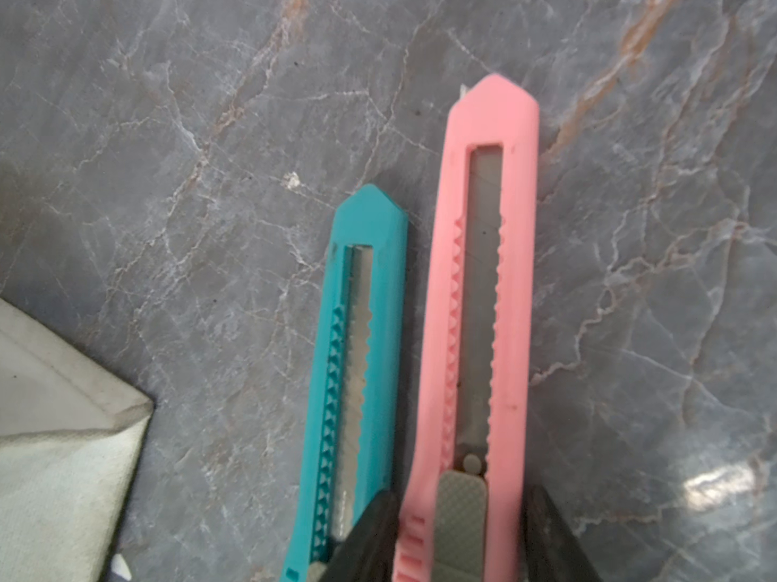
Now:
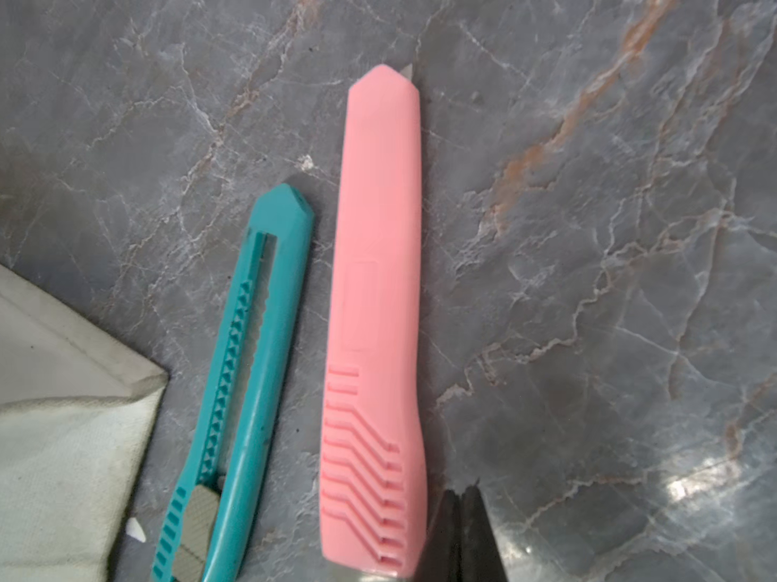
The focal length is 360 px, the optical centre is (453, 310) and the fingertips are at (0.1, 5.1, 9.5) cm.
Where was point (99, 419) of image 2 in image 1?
[80, 452]
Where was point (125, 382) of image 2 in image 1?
[109, 413]
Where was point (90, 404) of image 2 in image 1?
[68, 438]
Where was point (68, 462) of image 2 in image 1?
[48, 498]
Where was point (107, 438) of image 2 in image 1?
[89, 472]
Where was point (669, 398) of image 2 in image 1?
[683, 427]
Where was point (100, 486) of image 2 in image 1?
[82, 522]
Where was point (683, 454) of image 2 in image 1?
[701, 489]
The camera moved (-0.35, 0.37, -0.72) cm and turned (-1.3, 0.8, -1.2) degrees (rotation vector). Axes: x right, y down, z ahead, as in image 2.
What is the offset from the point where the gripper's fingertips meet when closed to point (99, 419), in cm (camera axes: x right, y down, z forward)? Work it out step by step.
Match in image 1: (80, 452)
Lens distortion: small
Corrected for the turn = (80, 452) rotated by (1.3, -0.8, 1.2) degrees = (70, 437)
Disparity in x = 70 - 99 = -29 px
Pixels from centre = 70 - 453 = -383 px
Depth = (focal length × move right - pixels from centre × move ahead) / disparity = (360 × (-0.35) - (-383) × (-0.72)) / (-29) = (-126 - 275.76) / (-29) = -401.76 / (-29) = 13.9 cm
Right of the camera ≈ -13.8 cm
Down from the camera ≈ 4.0 cm
Offset = (right, down, depth) - fingertips = (-13.8, 4.0, 13.9) - (0.1, 5.1, 9.5) = (-13.9, -1.1, 4.4) cm
Between the fingers? no
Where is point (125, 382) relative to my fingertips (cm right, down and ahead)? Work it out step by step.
Match in image 1: (109, 413)
Lens distortion: small
Corrected for the turn = (109, 413) rotated by (1.3, -0.8, 1.2) degrees = (99, 398)
Disparity in x = 99 - 125 = -26 px
Pixels from centre = 99 - 453 = -354 px
Depth = (focal length × move right - pixels from centre × move ahead) / disparity = (360 × (-0.35) - (-354) × (-0.72)) / (-26) = (-126 - 254.88) / (-26) = -380.88 / (-26) = 14.6 cm
Right of the camera ≈ -13.4 cm
Down from the camera ≈ 2.8 cm
Offset = (right, down, depth) - fingertips = (-13.4, 2.8, 14.6) - (0.1, 5.1, 9.5) = (-13.5, -2.3, 5.1) cm
Between the fingers? no
